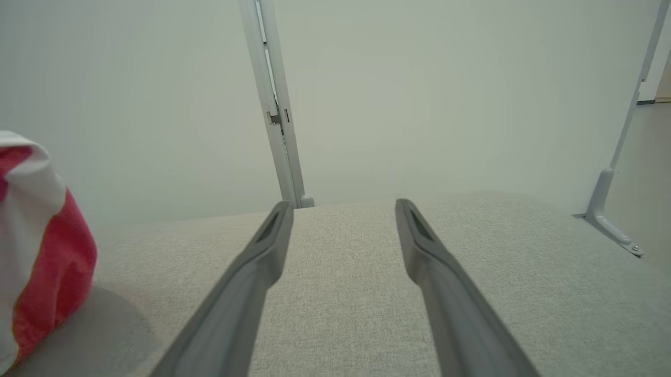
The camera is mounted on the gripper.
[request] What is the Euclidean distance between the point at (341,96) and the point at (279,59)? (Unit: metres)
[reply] 0.179 metres
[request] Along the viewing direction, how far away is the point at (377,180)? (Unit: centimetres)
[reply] 77.4 centimetres
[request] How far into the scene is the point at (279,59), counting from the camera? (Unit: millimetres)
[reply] 638 millimetres
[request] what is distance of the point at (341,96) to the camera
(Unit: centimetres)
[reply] 67.4 centimetres
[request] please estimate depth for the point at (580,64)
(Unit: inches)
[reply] 25.3 inches
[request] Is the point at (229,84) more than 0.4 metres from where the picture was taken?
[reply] yep
